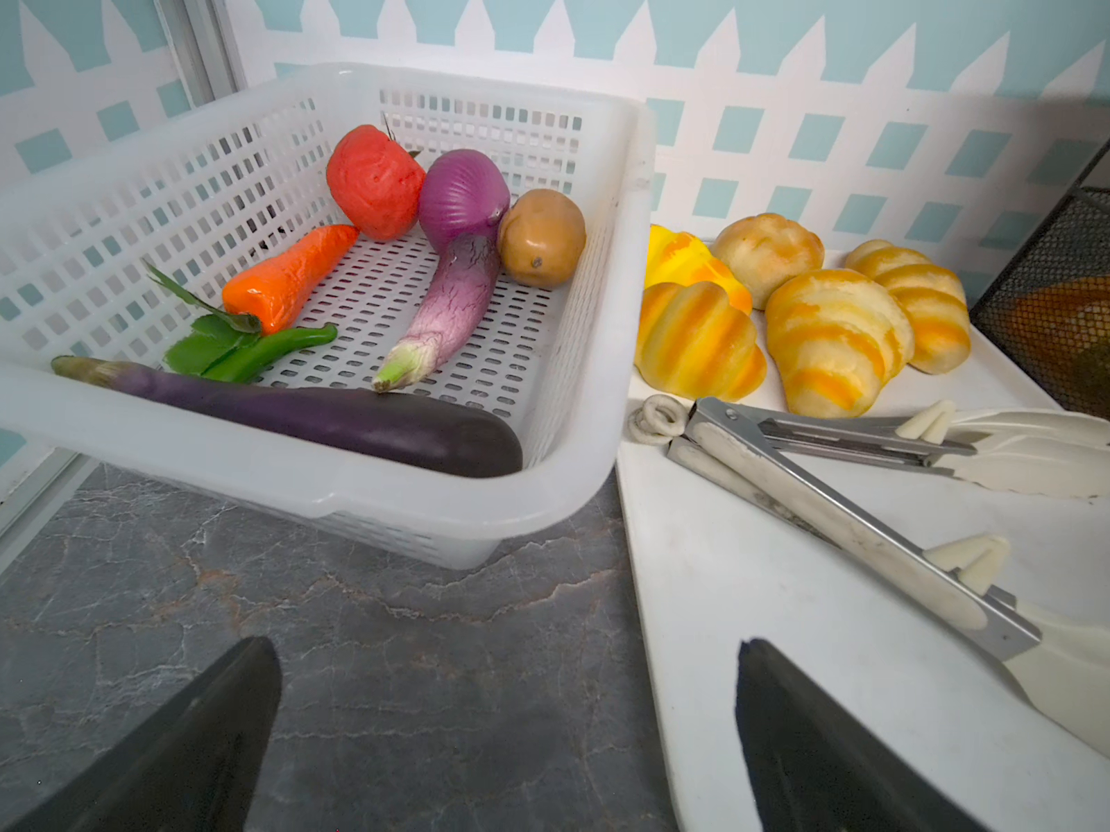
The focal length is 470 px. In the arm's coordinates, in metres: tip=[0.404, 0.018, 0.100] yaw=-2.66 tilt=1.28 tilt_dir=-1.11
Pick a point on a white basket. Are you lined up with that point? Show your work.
White basket: at (16, 284)
Where the gripper would land, going straight down: (484, 775)
Error right in the picture ≈ -0.197 m
Error up in the picture ≈ 0.138 m
Picture right, in the arm's axes = (cos(yaw), sin(yaw)) = (cos(-2.66), sin(-2.66)) = (-0.886, -0.463)
Picture up, in the arm's axes = (-sin(yaw), cos(yaw)) = (0.463, -0.886)
Move = error right * picture right + error up * picture up = -0.197 * (-0.886, -0.463) + 0.138 * (0.463, -0.886) = (0.238, -0.031) m
Goal = tip + move = (0.404, 0.018) + (0.238, -0.031) = (0.642, -0.013) m
Length of the move = sqrt(0.238^2 + (-0.031)^2) = 0.240 m
Lined up (within 0.02 m)? 0.240 >= 0.02, so no
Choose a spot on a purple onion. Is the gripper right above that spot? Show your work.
Purple onion: at (464, 192)
Where the gripper would land, going straight down: (484, 775)
Error right in the picture ≈ -0.020 m
Error up in the picture ≈ 0.292 m
Picture right, in the arm's axes = (cos(yaw), sin(yaw)) = (cos(-2.66), sin(-2.66)) = (-0.886, -0.463)
Picture up, in the arm's axes = (-sin(yaw), cos(yaw)) = (0.463, -0.886)
Move = error right * picture right + error up * picture up = -0.020 * (-0.886, -0.463) + 0.292 * (0.463, -0.886) = (0.153, -0.249) m
Goal = tip + move = (0.404, 0.018) + (0.153, -0.249) = (0.557, -0.231) m
Length of the move = sqrt(0.153^2 + (-0.249)^2) = 0.292 m
Lined up (within 0.02 m)? 0.292 >= 0.02, so no
